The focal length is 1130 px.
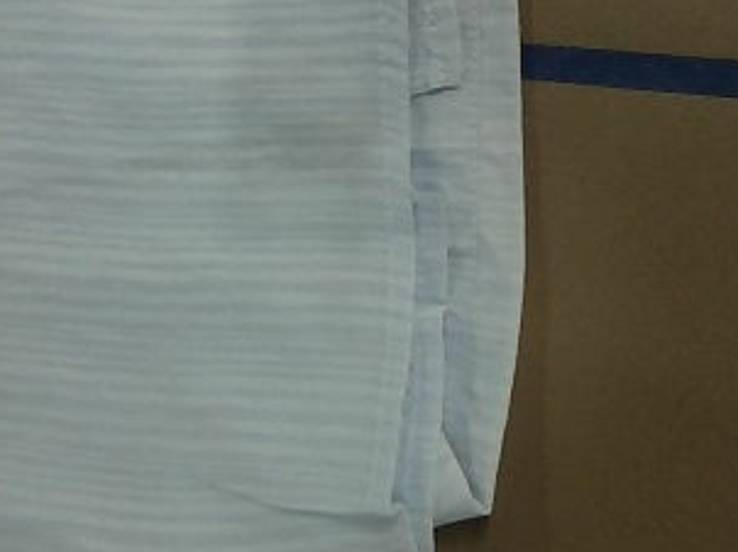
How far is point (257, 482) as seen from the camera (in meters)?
0.310

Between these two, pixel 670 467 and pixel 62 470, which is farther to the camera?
pixel 62 470

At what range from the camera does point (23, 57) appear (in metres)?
0.329

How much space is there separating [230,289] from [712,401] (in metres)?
0.131

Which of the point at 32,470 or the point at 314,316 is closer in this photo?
the point at 314,316

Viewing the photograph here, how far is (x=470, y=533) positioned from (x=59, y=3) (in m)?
0.187

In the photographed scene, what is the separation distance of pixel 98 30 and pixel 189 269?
2.87 inches

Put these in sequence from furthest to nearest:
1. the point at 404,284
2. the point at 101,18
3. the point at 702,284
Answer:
the point at 101,18, the point at 404,284, the point at 702,284

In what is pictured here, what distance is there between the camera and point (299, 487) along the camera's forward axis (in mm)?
305

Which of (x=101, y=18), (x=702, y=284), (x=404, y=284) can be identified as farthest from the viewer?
(x=101, y=18)

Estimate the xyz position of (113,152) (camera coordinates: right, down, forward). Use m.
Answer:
(-0.071, -0.035, 0.323)

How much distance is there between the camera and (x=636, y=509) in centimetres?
28.6

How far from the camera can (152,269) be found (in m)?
0.321

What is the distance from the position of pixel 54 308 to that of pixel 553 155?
146 mm

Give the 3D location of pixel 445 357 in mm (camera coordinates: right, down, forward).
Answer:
(20, 21, 297)

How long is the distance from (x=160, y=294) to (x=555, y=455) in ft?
0.382

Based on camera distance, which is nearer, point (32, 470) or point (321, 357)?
point (321, 357)

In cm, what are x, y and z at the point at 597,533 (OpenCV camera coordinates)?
(5.8, 6.5, 28.9)

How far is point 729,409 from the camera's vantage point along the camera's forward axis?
0.916 ft

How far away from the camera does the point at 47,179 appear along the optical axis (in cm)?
32.8

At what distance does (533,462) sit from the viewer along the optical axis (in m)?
0.295

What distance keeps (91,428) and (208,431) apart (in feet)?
0.114

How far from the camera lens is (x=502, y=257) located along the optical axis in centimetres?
29.3
